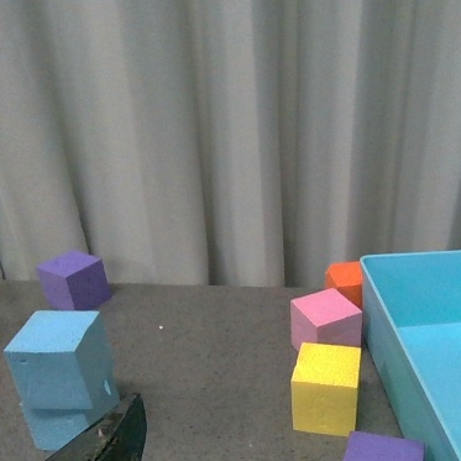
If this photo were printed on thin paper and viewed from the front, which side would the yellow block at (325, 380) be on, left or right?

Right.

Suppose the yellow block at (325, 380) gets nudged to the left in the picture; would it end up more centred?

Yes.

